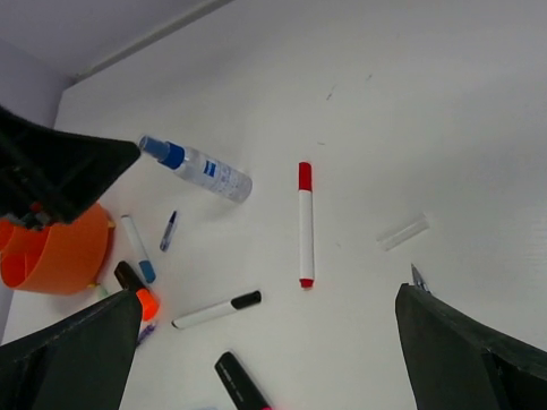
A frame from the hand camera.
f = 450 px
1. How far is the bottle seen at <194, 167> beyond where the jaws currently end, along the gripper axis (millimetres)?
242 millimetres.
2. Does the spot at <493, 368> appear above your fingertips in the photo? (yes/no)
No.
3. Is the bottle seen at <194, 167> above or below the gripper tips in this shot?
Above.
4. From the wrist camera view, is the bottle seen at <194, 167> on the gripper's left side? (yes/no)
Yes.
